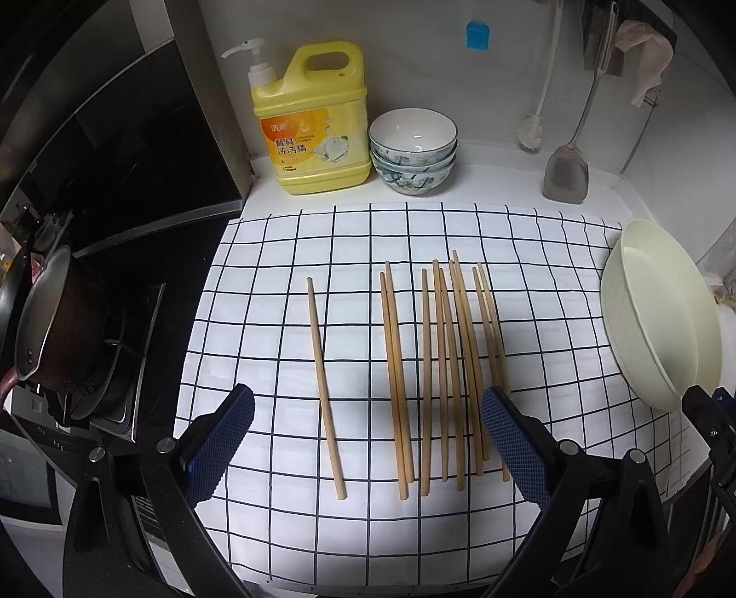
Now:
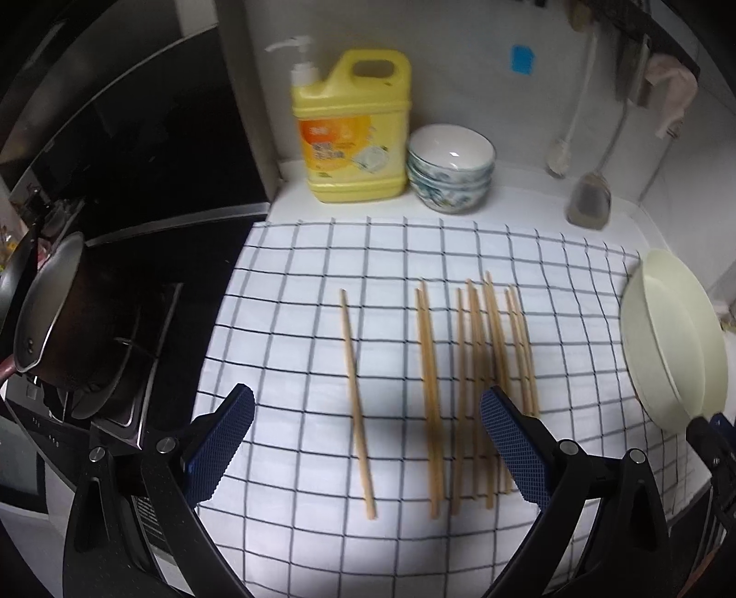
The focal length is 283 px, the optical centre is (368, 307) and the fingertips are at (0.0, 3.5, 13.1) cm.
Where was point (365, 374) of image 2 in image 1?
[332, 358]
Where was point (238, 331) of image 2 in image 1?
[215, 324]
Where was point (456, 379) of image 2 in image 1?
[421, 359]
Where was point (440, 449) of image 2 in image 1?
[406, 429]
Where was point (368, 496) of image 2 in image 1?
[337, 476]
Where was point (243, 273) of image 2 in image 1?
[218, 269]
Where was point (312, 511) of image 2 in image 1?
[287, 492]
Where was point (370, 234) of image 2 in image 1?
[335, 222]
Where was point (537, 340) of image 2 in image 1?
[508, 317]
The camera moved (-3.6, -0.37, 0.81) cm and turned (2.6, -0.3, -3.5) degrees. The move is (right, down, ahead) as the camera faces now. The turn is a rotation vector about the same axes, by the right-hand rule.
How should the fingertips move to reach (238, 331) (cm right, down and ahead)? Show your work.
In image 1: (215, 324)
Lens distortion: too large to triangulate
Depth ≈ 28.6 cm
Right of the camera ≈ -14.2 cm
Down from the camera ≈ 2.6 cm
Offset = (right, down, depth) - fingertips = (-14.2, 2.6, 28.6) - (0.0, 3.5, 13.1) = (-14.2, -0.9, 15.5) cm
Is that point where the fingertips would close? no
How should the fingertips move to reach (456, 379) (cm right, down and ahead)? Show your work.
In image 1: (421, 359)
Lens distortion: too large to triangulate
Depth ≈ 26.2 cm
Right of the camera ≈ 8.7 cm
Down from the camera ≈ 7.1 cm
Offset = (right, down, depth) - fingertips = (8.7, 7.1, 26.2) - (0.0, 3.5, 13.1) = (8.7, 3.6, 13.1) cm
Is that point where the fingertips would close? no
